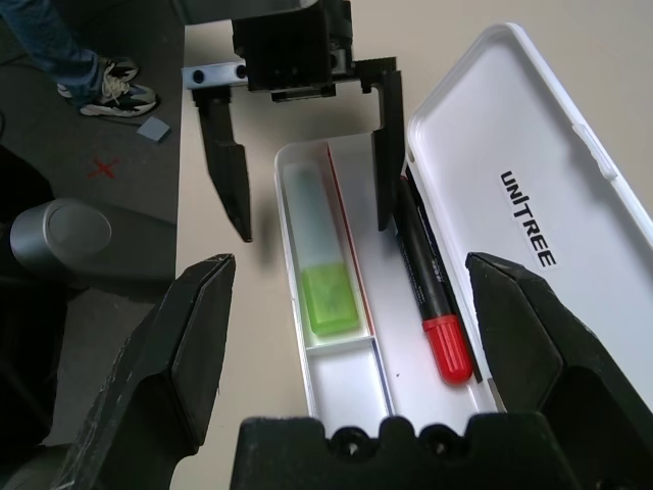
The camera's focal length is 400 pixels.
> What's the distance from my viewpoint to the surface at (598, 383) (mm)?
approx. 71 millimetres
> How distant is the open pencil case located at (537, 153) from the surface at (585, 109) (mm)?
approx. 143 millimetres
> The open pencil case located at (537, 153) or the surface at (535, 323), which one's closer?
the surface at (535, 323)
> Give me the depth of the surface at (298, 363). [mm]
approx. 212 millimetres
> Find the distance between the surface at (585, 109) and the camera. [mm]
approx. 281 millimetres
> Determine whether the surface at (629, 208) is positioned at a distance of less than 400 millimetres from the camera. Return a boolean.
true
> Estimate the distance from the camera to the surface at (298, 141). [mm]
approx. 281 millimetres
> Could you tell me how far apart the surface at (535, 323) and the surface at (489, 121) really are (mm)?
approx. 154 millimetres
